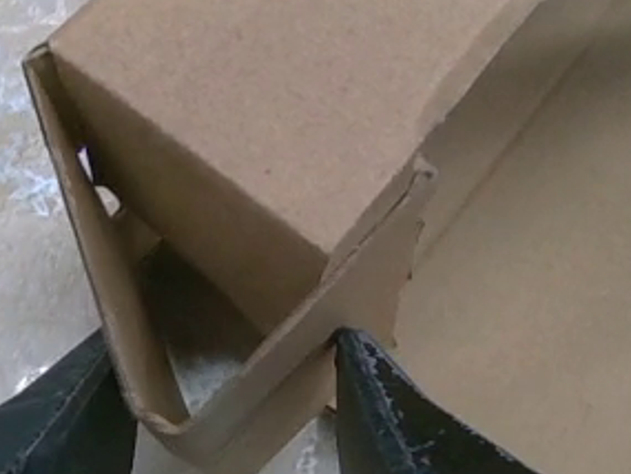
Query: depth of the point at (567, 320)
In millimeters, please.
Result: I'd say 211 mm.
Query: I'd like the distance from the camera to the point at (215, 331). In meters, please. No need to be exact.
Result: Roughly 0.19 m from the viewpoint.
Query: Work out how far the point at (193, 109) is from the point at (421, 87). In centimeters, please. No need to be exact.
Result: About 3 cm, straight-line.
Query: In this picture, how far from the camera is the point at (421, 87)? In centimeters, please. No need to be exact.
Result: Maybe 11 cm.
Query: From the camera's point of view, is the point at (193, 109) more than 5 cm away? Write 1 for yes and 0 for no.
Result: 1
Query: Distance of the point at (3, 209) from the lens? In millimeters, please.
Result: 192 mm, roughly.
